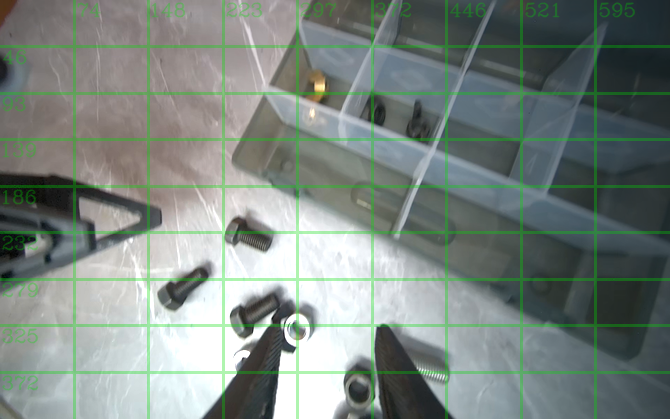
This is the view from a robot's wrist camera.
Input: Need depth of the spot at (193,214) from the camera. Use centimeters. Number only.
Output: 25.3
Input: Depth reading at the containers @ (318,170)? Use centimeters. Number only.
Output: 23.7
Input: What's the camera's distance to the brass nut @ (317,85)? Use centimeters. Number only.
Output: 23.5
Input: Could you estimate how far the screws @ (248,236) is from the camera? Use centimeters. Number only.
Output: 22.0
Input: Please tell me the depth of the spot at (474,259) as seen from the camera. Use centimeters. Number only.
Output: 20.0
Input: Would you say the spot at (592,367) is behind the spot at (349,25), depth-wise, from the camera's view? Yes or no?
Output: No
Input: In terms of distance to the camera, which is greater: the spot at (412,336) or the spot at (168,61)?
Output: spot at (168,61)
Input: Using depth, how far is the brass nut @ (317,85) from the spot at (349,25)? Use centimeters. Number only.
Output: 8.5
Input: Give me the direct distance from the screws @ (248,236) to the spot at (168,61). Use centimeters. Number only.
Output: 24.8
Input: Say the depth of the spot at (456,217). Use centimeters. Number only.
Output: 20.8
